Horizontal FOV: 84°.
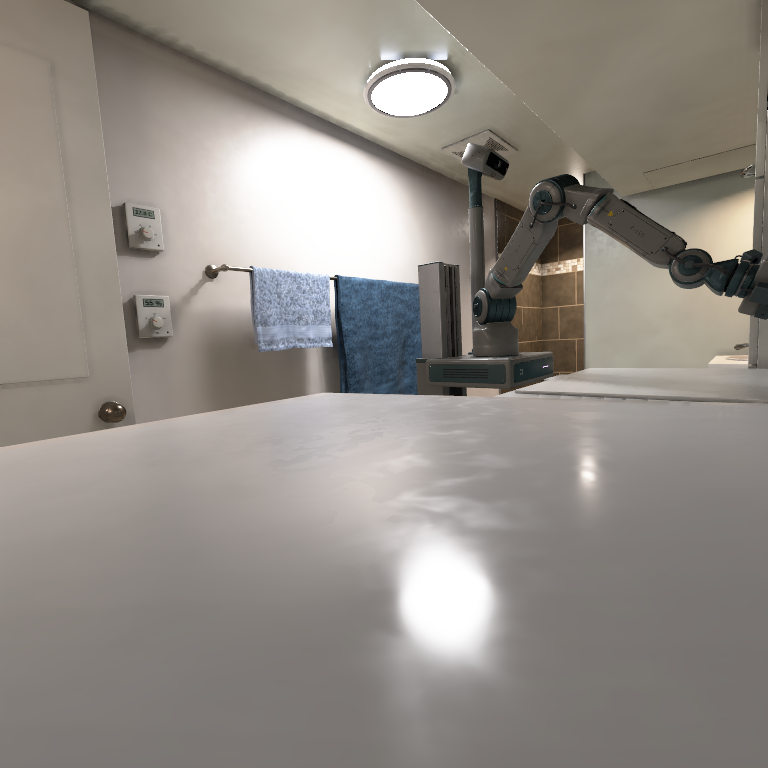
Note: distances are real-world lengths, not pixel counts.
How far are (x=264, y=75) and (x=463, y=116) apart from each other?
92.7cm

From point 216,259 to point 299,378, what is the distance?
0.60 m

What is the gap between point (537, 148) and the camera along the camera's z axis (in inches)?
94.77

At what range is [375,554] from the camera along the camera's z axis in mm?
137

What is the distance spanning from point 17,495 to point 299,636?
0.23m

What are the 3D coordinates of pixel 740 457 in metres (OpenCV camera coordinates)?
(0.175, 0.036, 0.207)

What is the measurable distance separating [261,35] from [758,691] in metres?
1.88

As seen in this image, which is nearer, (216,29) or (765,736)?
(765,736)

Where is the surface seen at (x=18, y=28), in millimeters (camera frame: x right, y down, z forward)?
(-927, -902, 1071)

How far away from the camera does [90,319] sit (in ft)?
3.95

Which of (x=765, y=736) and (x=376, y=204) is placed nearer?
(x=765, y=736)

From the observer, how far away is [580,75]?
1.39 m

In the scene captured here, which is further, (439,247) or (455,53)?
(439,247)

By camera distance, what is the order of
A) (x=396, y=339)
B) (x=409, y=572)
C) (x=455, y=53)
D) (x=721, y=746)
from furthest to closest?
1. (x=396, y=339)
2. (x=455, y=53)
3. (x=409, y=572)
4. (x=721, y=746)

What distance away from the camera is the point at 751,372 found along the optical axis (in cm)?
94.3

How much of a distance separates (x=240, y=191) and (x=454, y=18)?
95.3 cm

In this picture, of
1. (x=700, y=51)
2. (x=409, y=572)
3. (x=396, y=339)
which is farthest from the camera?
(x=396, y=339)

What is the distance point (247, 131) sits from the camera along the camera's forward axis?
5.499 ft

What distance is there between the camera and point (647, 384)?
83.9 centimetres

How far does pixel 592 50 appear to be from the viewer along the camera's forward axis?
1.27 m

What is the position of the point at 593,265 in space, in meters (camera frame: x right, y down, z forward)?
(1.418, -0.802, 2.858)

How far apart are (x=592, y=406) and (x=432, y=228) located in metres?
2.48

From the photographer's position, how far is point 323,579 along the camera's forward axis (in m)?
0.12
